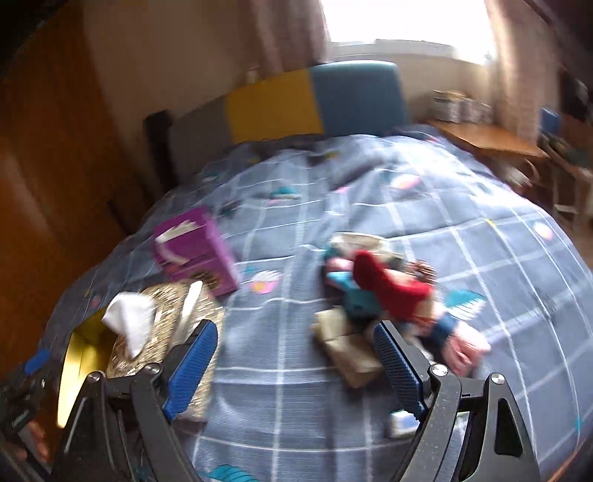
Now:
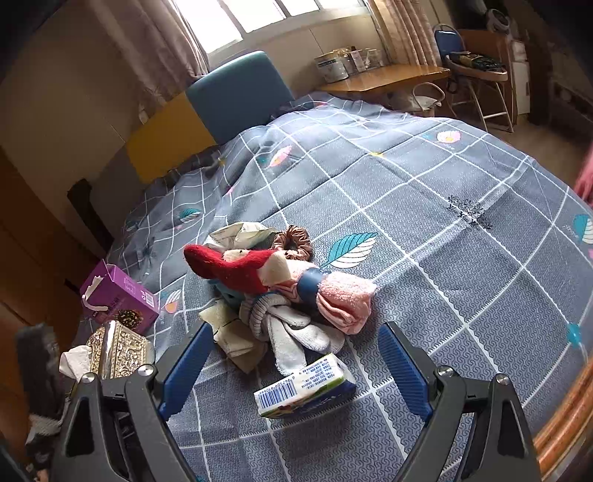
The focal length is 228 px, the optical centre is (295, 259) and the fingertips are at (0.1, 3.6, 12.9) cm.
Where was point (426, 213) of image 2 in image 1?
[518, 294]
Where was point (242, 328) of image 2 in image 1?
[364, 344]
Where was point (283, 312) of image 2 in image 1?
[417, 343]
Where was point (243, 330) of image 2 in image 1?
[365, 347]
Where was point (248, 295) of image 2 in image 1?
[390, 317]
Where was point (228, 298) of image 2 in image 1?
[354, 308]
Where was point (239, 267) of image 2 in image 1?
[409, 294]
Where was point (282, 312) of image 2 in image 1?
[416, 343]
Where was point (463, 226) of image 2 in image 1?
[541, 317]
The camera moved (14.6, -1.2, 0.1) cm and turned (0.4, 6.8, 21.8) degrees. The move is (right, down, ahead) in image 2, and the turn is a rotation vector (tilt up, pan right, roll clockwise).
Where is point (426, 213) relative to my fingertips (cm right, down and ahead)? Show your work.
Same point in image 1: (518, 294)
Lens distortion: too large to triangulate
Depth by eye ~ 25.9 cm
Right of the camera ~ 17.1 cm
Down from the camera ~ -6.0 cm
From the fingertips = (right, down, depth) - fingertips = (17.1, -6.0, 25.9) - (0.1, 3.6, 12.9) = (17.0, -9.6, 13.0) cm
If I closed now, would that point be between the fingertips? no
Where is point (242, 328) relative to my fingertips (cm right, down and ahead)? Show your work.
Same point in image 1: (364, 344)
Lens distortion: too large to triangulate
Depth by eye ~ 25.2 cm
Right of the camera ~ -6.1 cm
Down from the camera ~ 8.0 cm
From the fingertips = (right, down, depth) - fingertips = (-6.1, 8.0, 25.2) - (0.1, 3.6, 12.9) = (-6.2, 4.4, 12.3) cm
If I closed now, would that point be between the fingertips? no
